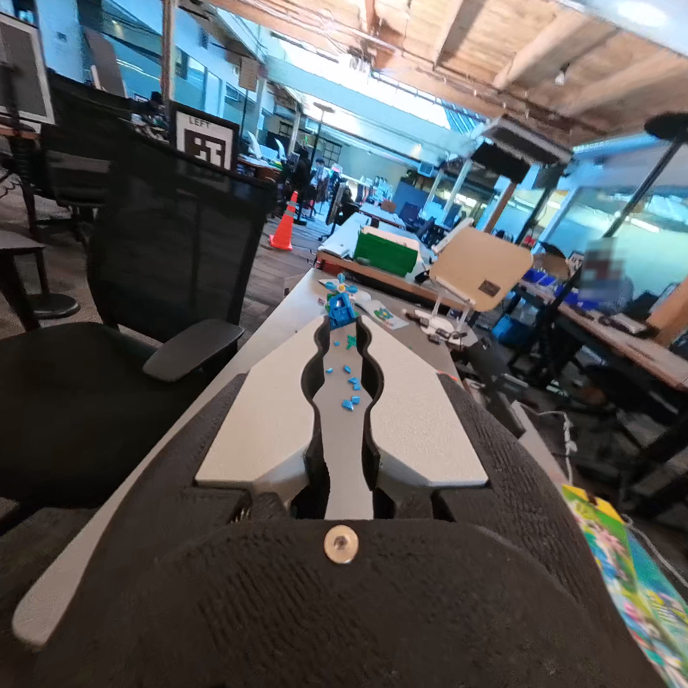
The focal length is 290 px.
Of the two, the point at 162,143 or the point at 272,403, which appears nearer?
the point at 272,403

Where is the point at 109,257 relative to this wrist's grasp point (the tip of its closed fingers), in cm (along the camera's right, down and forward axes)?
(-65.1, -22.7, 64.8)

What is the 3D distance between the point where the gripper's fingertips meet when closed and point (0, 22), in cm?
188.0

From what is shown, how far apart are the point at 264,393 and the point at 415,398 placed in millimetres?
45

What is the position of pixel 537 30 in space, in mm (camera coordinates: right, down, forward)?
(2583, -4183, 3857)

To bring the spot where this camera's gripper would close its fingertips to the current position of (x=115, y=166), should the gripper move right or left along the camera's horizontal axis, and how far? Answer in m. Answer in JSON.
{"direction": "left", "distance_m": 0.588}

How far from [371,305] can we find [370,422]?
104.0cm

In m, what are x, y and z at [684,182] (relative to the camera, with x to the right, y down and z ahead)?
(4.622, -2.198, 3.921)

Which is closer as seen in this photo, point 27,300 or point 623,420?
point 27,300

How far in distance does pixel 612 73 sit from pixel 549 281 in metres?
3.735

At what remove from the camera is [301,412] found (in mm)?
81

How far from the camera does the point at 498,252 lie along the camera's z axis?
3.208 ft

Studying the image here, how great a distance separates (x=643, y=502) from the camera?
1638mm

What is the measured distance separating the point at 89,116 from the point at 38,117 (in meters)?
0.613

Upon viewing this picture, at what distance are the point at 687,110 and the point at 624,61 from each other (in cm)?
147.2

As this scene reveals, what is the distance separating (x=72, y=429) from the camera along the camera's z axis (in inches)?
23.92

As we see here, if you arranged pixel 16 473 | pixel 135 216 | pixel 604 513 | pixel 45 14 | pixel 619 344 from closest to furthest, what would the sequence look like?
pixel 604 513
pixel 16 473
pixel 135 216
pixel 619 344
pixel 45 14

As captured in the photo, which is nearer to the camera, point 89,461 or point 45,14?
point 89,461

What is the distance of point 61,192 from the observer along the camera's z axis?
1.711 m

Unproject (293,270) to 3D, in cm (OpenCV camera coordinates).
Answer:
(-58.6, -85.5, 333.6)

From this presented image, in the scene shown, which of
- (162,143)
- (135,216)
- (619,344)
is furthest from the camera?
(619,344)

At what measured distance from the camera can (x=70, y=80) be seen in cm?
152.3

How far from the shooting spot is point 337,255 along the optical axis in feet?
4.122

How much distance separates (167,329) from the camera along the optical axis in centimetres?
84.8

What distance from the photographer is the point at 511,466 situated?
67mm

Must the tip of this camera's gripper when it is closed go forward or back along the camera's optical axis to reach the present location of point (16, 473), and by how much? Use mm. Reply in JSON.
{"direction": "forward", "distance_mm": 369}

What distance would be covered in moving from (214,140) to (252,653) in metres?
1.441
